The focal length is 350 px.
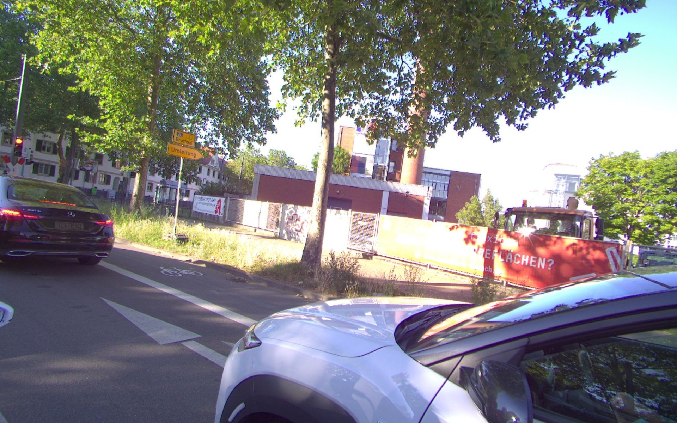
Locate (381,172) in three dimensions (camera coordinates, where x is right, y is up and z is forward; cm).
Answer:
(726, 826, 6104)

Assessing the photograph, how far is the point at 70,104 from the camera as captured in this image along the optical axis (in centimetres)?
2910

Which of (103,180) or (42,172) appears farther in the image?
(103,180)

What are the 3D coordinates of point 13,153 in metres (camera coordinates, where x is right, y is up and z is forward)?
(-41.67, 8.29, 44.44)

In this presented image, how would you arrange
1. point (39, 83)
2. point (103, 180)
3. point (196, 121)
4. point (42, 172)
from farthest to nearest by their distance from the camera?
1. point (103, 180)
2. point (42, 172)
3. point (39, 83)
4. point (196, 121)

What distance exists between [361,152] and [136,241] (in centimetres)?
4619

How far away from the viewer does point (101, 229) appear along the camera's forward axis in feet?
19.8

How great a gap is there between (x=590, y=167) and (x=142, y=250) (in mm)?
29956

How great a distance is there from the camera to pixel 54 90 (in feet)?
88.7

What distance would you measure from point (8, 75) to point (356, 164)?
39433 mm

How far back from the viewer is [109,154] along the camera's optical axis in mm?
14490

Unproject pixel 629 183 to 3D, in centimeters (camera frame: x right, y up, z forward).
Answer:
(2233, 280, 2687)

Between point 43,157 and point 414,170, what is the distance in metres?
52.6

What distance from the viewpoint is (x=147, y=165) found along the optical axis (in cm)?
1593

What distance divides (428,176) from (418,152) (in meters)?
58.8

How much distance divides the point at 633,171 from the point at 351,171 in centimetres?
3581

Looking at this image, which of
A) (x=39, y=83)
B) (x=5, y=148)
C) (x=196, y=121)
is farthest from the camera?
(x=5, y=148)

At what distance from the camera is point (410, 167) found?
2145 inches

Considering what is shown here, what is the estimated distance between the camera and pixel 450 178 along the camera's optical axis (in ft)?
204

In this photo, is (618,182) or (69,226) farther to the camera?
(618,182)

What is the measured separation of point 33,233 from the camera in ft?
17.3

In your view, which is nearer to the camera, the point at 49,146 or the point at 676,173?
the point at 676,173

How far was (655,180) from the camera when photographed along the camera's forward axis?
2268 cm
